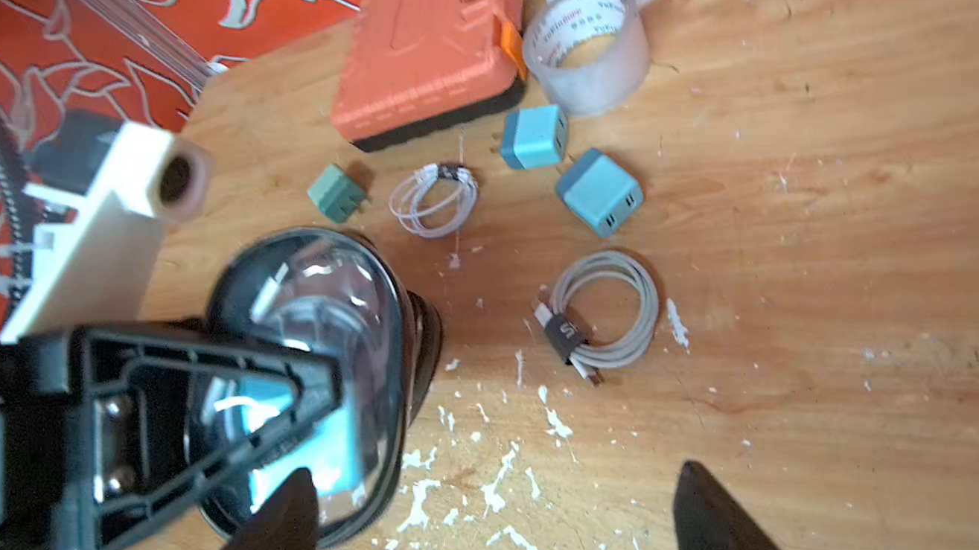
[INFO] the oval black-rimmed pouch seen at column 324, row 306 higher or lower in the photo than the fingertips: higher
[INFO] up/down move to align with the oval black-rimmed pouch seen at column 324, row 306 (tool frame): down by 1.1 inches
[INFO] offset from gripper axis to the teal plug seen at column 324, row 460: left by 2.4 inches, down by 2.4 inches
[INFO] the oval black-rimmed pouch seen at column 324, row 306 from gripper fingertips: 4.6 inches
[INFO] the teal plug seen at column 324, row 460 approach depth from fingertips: 2.1 inches
